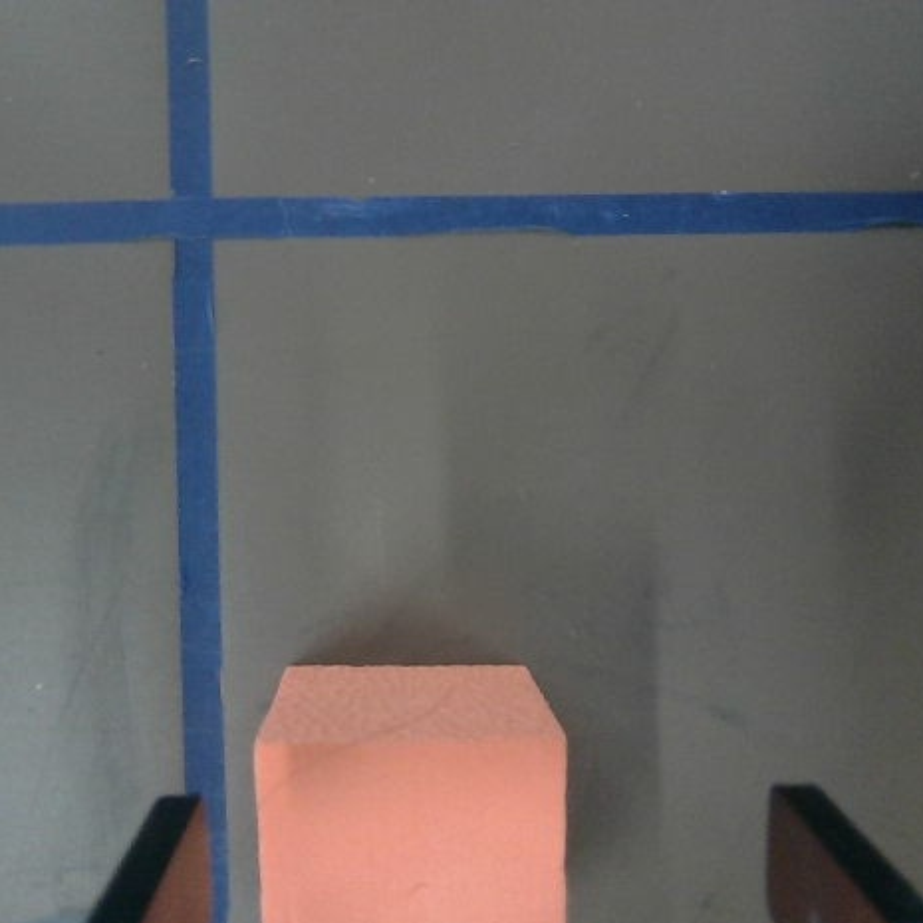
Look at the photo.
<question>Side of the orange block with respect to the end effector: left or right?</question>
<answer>left</answer>
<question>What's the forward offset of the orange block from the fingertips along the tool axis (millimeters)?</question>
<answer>approximately 10 millimeters</answer>
